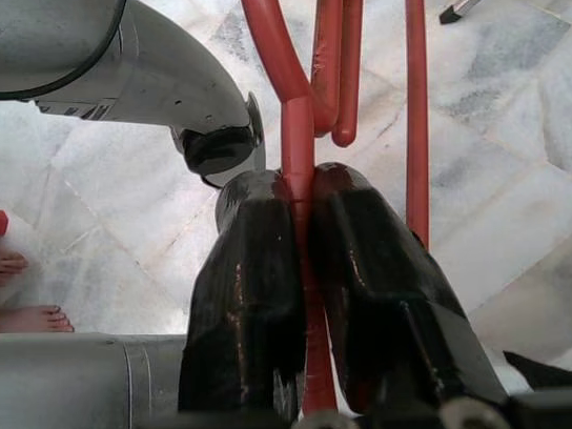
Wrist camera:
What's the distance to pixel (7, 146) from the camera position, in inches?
41.0
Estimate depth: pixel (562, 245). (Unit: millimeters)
703
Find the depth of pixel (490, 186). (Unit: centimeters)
74.7
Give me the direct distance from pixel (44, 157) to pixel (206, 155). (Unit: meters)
0.762
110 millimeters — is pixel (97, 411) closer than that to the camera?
No
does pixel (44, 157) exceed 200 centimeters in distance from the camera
No
